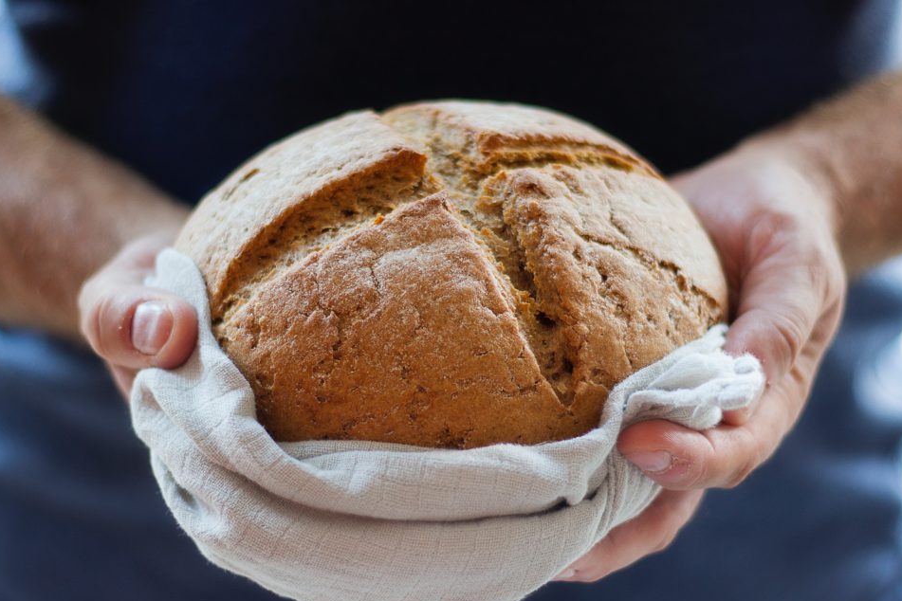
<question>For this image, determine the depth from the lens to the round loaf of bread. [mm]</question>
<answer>466 millimetres</answer>
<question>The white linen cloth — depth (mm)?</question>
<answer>446 millimetres</answer>
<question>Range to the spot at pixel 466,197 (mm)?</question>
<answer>507 millimetres</answer>
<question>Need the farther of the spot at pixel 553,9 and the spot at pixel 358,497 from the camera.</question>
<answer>the spot at pixel 553,9</answer>
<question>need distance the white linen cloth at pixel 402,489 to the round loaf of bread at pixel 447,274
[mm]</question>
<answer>81 millimetres</answer>
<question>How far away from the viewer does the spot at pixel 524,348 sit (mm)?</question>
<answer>467 millimetres</answer>
